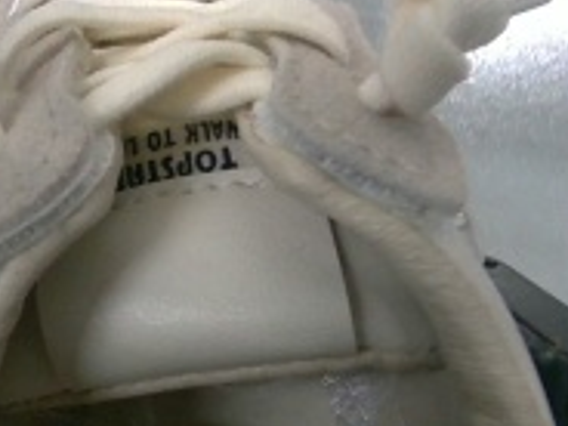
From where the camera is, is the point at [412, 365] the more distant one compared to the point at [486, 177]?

no

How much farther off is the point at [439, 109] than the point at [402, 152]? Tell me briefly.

By about 0.143 metres.

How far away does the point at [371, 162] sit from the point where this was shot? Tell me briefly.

It's roughly 0.068 metres from the lens.

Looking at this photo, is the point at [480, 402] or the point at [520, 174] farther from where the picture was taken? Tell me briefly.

The point at [520, 174] is more distant.

